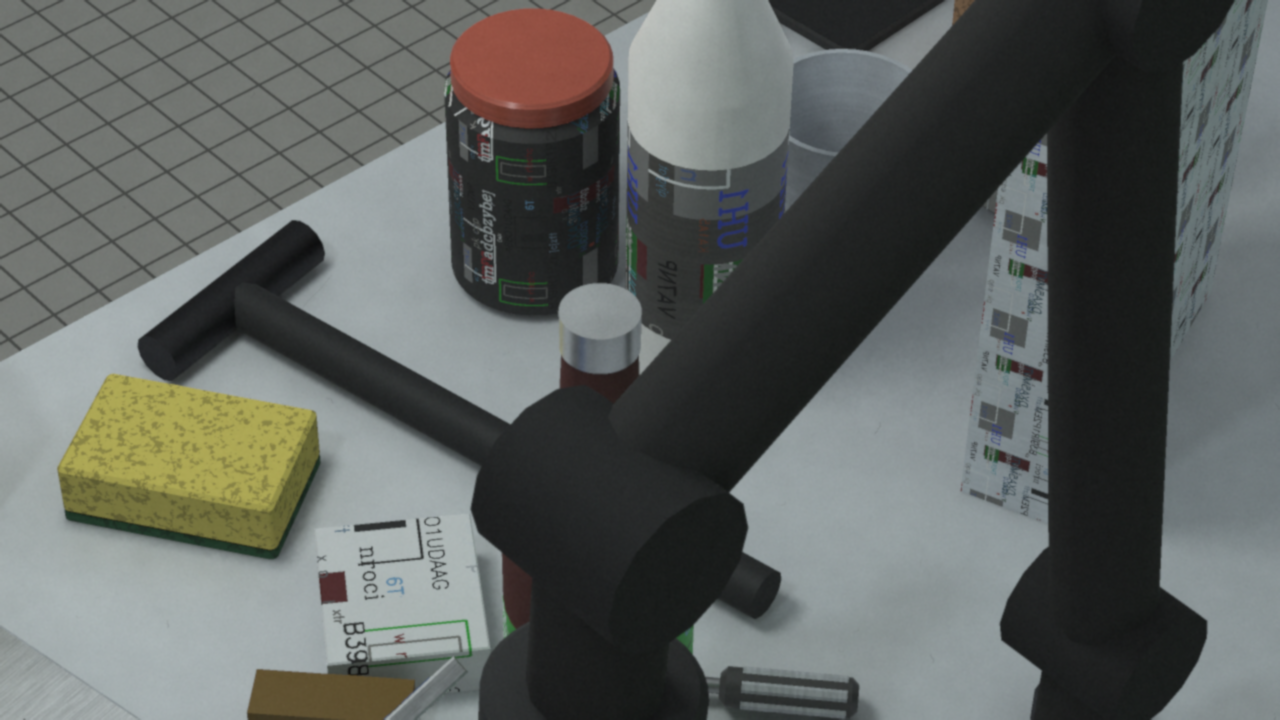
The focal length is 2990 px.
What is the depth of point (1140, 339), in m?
1.01
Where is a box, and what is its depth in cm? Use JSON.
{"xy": [402, 599], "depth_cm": 134.0}
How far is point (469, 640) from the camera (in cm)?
132.3
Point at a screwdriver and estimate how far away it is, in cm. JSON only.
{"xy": [786, 692], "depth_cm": 131.8}
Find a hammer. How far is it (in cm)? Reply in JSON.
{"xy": [352, 366], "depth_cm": 145.7}
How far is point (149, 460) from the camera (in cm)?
139.2
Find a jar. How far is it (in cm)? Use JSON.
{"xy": [532, 159], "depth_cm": 144.0}
